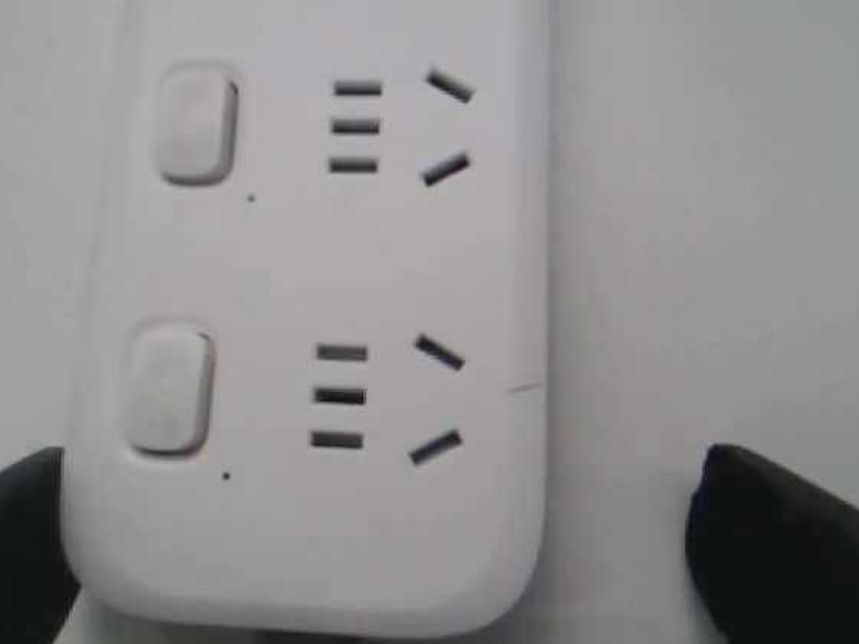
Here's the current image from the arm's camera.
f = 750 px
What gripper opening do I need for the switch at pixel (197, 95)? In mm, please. ~13 mm
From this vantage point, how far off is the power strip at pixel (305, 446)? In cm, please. ~10.5 cm
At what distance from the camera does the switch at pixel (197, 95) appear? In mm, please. ~121 mm
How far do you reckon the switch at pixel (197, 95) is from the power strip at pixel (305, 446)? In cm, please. ~5.9 cm
